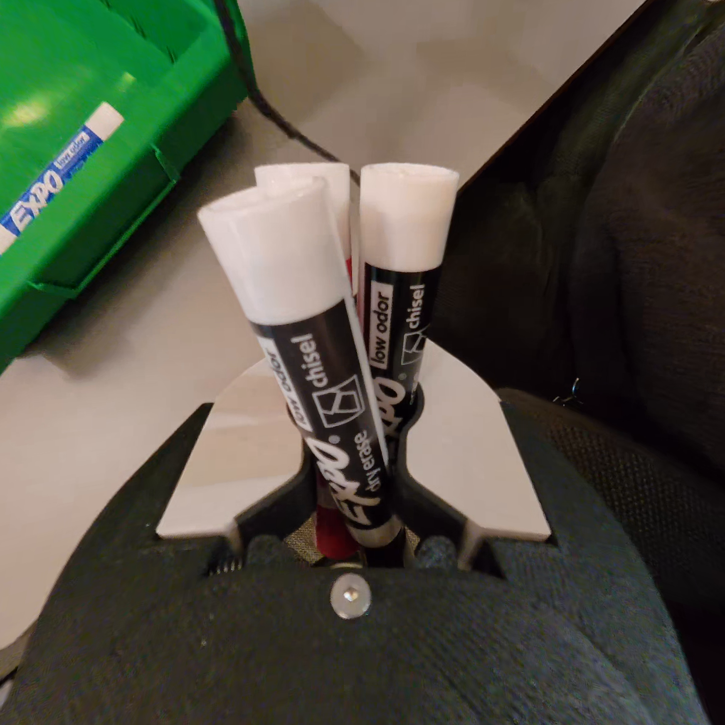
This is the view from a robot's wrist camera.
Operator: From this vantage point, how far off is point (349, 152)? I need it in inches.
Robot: 8.0 in
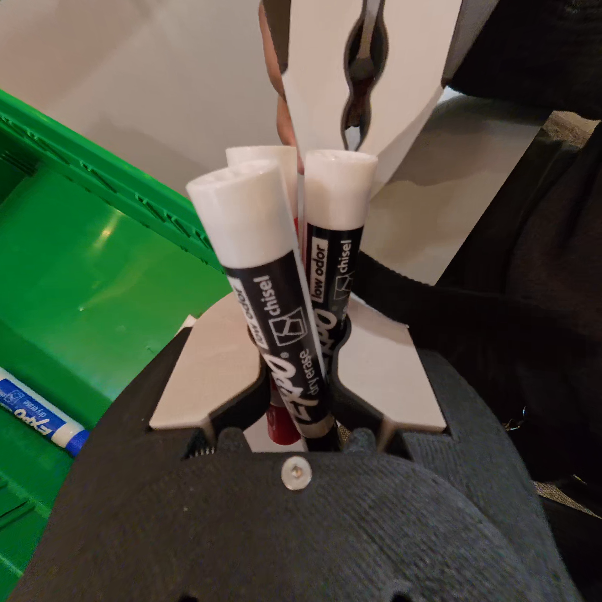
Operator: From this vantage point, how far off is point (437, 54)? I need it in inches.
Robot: 3.6 in
